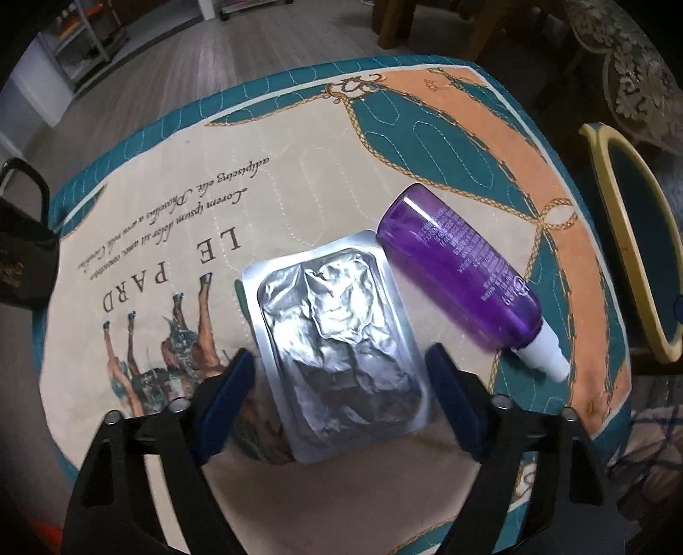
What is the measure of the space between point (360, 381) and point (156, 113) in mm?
804

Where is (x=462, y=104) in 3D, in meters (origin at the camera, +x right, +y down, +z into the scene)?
(0.093, -0.137, 0.153)

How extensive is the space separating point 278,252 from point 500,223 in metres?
0.13

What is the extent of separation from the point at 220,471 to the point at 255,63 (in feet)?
2.69

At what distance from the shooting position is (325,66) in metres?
0.16

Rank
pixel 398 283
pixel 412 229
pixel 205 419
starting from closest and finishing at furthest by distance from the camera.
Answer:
pixel 205 419 < pixel 412 229 < pixel 398 283

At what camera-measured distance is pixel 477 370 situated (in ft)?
0.37

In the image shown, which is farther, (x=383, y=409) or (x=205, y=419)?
(x=383, y=409)

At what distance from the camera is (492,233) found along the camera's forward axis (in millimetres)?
131

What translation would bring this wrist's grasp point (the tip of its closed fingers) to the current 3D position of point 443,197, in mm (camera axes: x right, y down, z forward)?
(58, -83, 6)

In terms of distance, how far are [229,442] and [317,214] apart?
0.416 ft

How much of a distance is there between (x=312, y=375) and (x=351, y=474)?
0.06 meters

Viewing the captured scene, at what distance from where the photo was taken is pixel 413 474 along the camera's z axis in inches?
3.98

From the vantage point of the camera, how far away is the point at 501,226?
13.2 centimetres

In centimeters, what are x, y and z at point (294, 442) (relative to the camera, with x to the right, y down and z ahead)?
(-2.3, 7.6, 10.7)

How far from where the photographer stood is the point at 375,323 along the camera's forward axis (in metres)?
0.12

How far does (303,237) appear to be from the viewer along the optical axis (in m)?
0.13

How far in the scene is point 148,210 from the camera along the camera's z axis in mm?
134

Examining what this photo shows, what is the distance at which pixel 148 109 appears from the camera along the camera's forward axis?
1.568 ft

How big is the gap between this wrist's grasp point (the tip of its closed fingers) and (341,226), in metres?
0.06

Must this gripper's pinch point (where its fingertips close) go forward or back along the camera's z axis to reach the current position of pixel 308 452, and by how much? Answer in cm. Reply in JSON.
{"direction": "back", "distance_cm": 2.5}

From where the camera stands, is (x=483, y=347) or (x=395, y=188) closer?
(x=483, y=347)

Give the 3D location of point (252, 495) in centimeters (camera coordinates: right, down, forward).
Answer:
(-4.7, 11.2, 9.8)

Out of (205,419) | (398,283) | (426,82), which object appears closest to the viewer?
(205,419)

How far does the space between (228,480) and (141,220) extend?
16.5 cm

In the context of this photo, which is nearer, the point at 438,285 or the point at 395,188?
the point at 438,285

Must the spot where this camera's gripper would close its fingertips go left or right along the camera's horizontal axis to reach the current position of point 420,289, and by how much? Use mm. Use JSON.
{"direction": "right", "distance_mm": 38}
